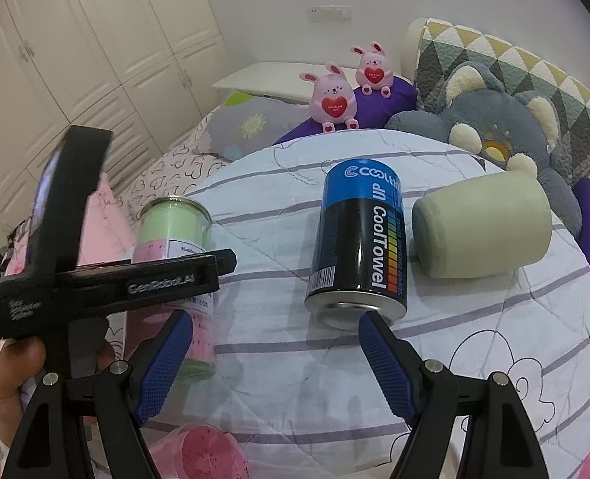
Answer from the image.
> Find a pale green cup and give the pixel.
482,227
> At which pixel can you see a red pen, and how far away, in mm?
No red pen in view.
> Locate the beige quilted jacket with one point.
Beige quilted jacket not found.
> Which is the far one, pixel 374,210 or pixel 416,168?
Pixel 416,168.
